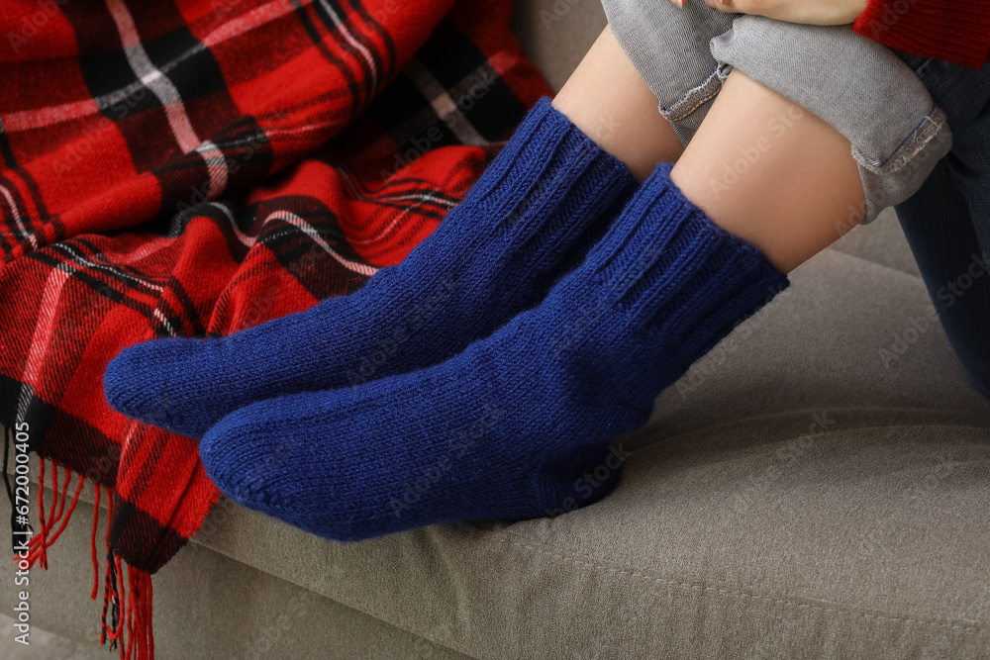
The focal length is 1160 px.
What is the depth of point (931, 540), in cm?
64.7
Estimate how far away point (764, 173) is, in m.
0.61
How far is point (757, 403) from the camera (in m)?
0.82
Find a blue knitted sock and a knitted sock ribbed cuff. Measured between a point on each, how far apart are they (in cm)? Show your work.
Blue knitted sock: at (505, 391), depth ≈ 66.6 cm
Knitted sock ribbed cuff: at (682, 268), depth ≈ 62.6 cm
Gap across the image ≈ 11.7 cm
Depth gap = 66.6 - 62.6 = 4.0 cm
Straight-line distance = √(gap across the image² + depth gap²) = √(11.7² + 4.0²) = 12.4 cm
